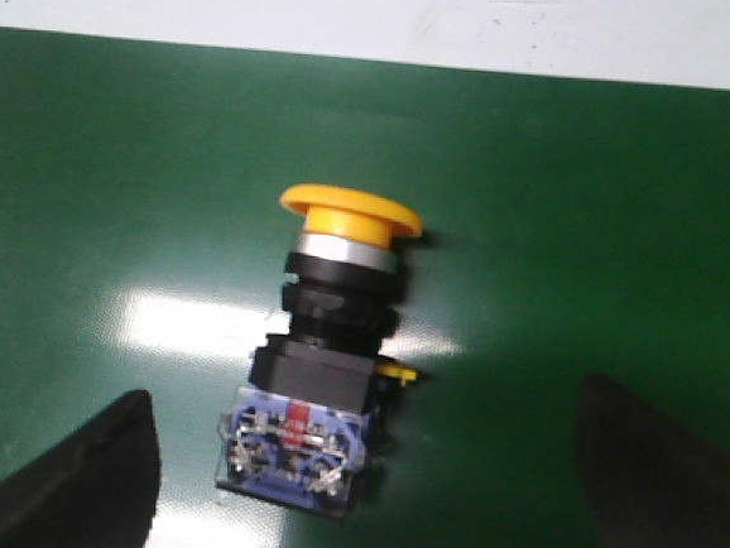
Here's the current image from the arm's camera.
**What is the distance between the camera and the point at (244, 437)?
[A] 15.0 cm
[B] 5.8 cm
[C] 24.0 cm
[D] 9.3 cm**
A

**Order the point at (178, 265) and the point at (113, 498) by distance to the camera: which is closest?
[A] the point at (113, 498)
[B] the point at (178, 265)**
A

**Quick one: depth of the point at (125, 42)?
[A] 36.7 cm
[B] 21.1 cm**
B

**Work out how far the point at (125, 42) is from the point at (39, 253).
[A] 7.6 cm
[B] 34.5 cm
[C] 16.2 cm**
A

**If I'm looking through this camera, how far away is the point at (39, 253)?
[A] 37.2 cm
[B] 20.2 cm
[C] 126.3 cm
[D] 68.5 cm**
B

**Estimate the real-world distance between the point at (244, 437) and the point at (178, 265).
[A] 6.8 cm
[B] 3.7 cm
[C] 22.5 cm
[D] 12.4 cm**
A

